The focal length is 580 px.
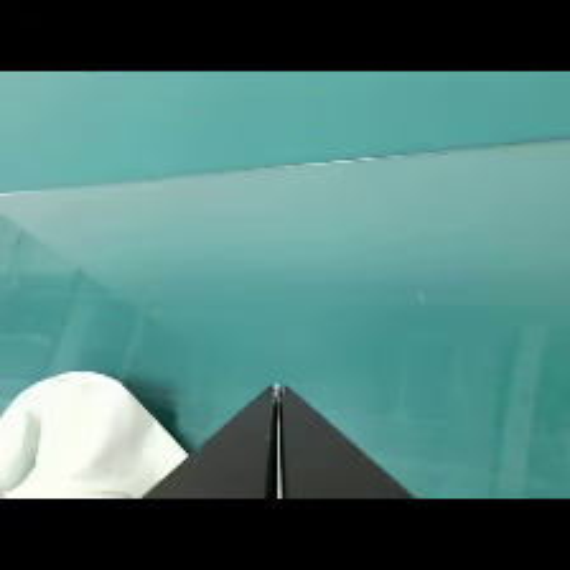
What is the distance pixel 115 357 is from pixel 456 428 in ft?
1.150

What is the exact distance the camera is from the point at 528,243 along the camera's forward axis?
1.602 ft

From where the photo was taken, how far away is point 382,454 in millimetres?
467

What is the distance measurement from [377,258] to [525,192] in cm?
13.6

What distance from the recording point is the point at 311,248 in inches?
22.56

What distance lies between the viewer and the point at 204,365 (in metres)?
0.573

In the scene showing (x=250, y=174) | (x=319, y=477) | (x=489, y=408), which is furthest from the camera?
(x=250, y=174)

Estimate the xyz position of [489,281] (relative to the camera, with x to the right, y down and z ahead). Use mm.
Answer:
(203, -30, 488)

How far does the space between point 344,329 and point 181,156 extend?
29.0 cm

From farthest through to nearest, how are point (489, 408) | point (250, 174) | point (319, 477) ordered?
point (250, 174) > point (489, 408) > point (319, 477)

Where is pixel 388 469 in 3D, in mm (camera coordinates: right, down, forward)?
(111, 121, 461)

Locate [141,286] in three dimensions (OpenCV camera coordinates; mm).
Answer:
(-117, -34, 645)

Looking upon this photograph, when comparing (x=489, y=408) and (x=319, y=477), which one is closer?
(x=319, y=477)

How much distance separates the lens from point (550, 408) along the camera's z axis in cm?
43.2

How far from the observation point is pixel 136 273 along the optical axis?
0.656m

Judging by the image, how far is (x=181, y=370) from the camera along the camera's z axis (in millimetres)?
582

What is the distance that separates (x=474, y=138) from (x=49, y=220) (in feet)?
1.699

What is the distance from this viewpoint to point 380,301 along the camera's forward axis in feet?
1.711

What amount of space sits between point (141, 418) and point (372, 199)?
311 millimetres

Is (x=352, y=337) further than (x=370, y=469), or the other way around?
(x=352, y=337)

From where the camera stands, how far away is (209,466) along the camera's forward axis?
0.379ft

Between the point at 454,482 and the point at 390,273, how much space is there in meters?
0.188

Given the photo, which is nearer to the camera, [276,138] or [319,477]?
[319,477]
